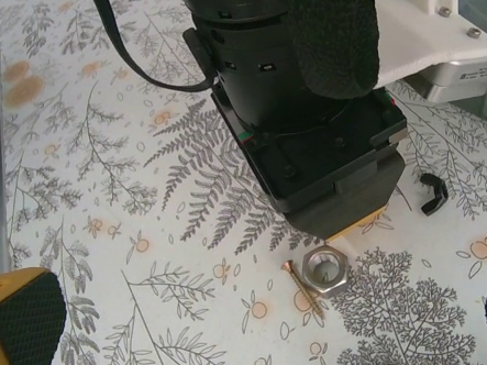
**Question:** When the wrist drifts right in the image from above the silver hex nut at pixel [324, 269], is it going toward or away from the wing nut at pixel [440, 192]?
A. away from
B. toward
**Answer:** B

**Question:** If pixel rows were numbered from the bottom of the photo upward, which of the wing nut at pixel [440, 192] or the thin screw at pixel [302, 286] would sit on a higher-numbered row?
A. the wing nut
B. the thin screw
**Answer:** A

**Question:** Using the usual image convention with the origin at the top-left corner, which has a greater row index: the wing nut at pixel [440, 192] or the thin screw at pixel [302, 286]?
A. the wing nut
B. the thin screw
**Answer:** B

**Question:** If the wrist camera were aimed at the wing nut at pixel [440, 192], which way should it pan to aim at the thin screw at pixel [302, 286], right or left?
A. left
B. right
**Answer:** A

